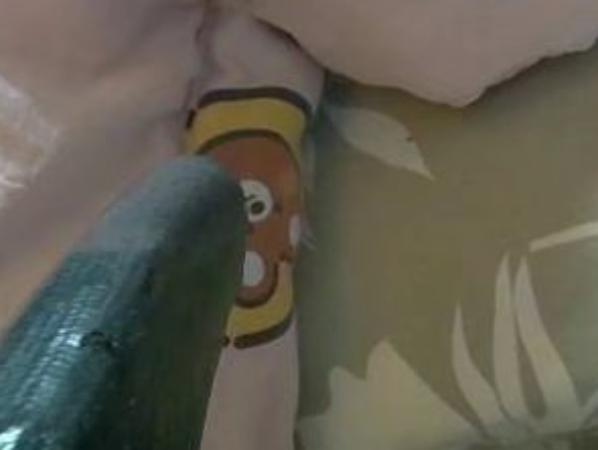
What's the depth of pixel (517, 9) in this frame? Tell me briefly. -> Maybe 8.5 in.
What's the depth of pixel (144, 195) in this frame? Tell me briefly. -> Maybe 3.7 in.
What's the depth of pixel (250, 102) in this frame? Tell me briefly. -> Maybe 9.4 in.
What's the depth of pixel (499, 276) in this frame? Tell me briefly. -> Maybe 9.5 in.
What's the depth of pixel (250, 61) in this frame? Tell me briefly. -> Maybe 9.2 in.
